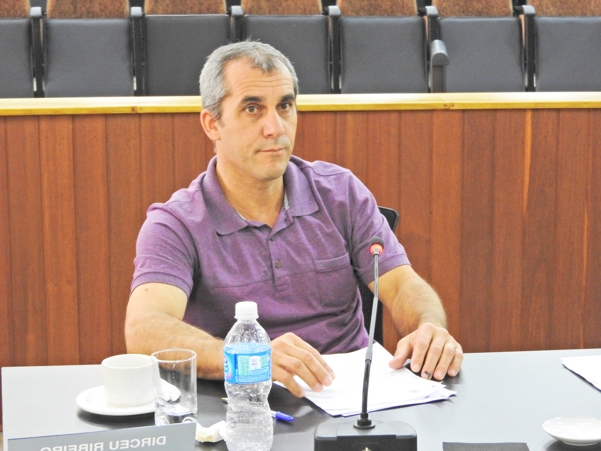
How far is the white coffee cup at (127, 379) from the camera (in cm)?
222.9
